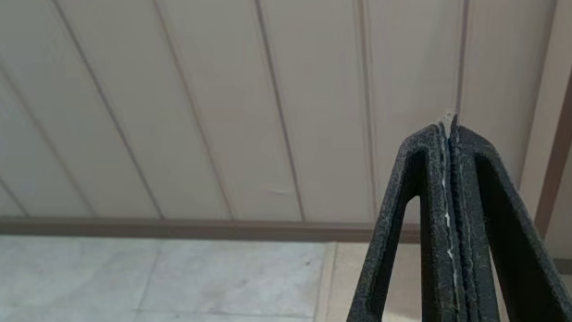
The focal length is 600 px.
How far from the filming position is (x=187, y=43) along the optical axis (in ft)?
2.448

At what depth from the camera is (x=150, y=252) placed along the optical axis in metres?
1.018

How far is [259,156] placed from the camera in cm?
87.1

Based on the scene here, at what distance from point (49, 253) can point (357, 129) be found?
575 mm

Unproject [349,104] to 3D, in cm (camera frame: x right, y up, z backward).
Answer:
(8.3, 7.2, -77.0)

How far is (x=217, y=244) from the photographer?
3.306 feet

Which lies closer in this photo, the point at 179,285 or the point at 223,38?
the point at 223,38

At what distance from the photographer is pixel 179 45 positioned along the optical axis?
748 mm

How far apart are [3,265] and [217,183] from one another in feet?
1.319

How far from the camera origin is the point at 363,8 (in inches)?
26.16

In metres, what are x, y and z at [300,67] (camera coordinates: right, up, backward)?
(0.020, 0.114, -0.742)

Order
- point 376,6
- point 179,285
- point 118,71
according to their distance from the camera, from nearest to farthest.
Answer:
point 376,6
point 118,71
point 179,285

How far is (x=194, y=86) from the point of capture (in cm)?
79.4

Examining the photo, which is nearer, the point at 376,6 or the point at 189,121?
the point at 376,6

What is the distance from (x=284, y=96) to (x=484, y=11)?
0.275 metres

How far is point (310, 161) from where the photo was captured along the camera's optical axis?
86.1cm

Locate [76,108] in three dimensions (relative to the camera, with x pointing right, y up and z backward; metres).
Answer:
(-0.273, 0.069, -0.857)

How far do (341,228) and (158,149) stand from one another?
301mm

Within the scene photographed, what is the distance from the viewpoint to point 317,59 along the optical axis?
0.728m

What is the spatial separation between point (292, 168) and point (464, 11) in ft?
1.148

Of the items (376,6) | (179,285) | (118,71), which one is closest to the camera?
(376,6)

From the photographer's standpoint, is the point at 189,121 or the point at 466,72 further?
the point at 189,121

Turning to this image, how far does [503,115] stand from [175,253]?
0.568m
